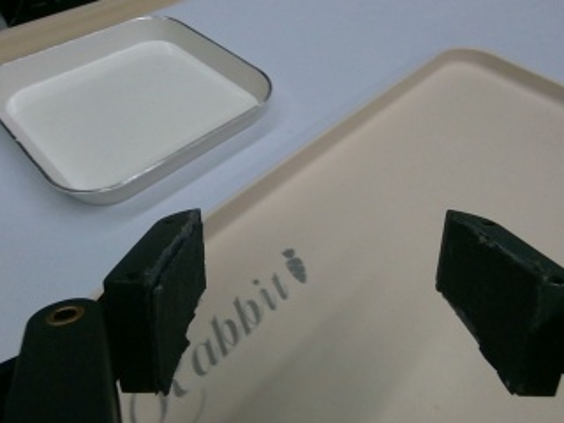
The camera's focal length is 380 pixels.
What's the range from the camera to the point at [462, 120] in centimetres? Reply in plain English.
In this image, the depth of the point at [462, 120] is roughly 27.5 cm.
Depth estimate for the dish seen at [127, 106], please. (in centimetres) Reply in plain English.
Seen from the camera, the dish seen at [127, 106] lies at a depth of 27.7 cm.
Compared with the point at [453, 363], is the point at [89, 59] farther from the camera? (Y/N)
Y
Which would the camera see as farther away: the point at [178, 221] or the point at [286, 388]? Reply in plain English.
Of the point at [178, 221] and the point at [286, 388], the one with the larger depth is the point at [286, 388].
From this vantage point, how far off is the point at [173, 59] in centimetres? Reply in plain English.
The estimated depth of the point at [173, 59] from the camera is 31.6 cm.
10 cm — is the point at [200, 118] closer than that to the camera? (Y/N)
N
